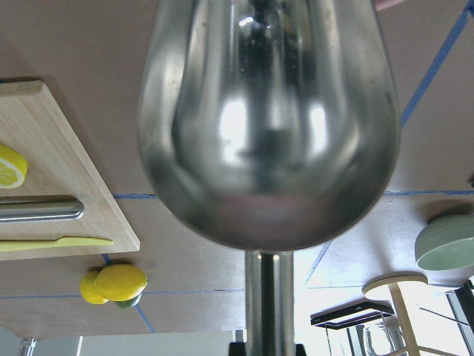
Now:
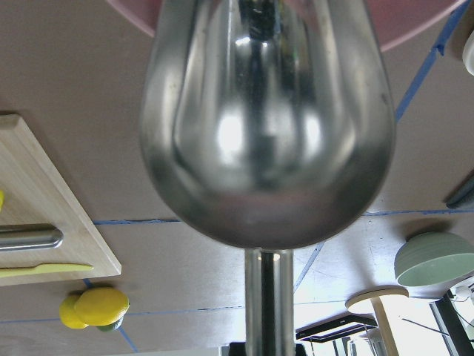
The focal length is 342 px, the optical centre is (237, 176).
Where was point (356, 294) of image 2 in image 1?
[373, 280]
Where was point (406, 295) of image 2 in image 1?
[425, 282]
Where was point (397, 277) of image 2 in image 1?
[417, 260]
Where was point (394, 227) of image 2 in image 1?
[415, 208]
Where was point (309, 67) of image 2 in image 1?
moved
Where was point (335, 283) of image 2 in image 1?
[353, 267]
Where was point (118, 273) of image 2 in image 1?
[137, 249]
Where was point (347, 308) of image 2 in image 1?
[364, 294]
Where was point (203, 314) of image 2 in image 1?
[219, 295]
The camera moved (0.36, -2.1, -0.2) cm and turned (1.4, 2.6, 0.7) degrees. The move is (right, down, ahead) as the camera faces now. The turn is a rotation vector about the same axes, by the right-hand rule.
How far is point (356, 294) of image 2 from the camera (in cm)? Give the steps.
Match in image 1: (373, 280)
Lens distortion: small
With the camera's turn undone = (373, 280) rotated by (-1.4, -2.6, -0.7) degrees = (358, 286)
Shift in y = 286 − 294 = -8 px, too small to triangulate
Depth ≈ 80.4 cm
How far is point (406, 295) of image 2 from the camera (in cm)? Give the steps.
Match in image 1: (425, 282)
Lens distortion: small
With the camera's turn undone = (425, 282) rotated by (-1.4, -2.6, -0.7) degrees = (408, 286)
Shift in y = 286 − 295 = -9 px, too small to triangulate
Depth ≈ 80.5 cm
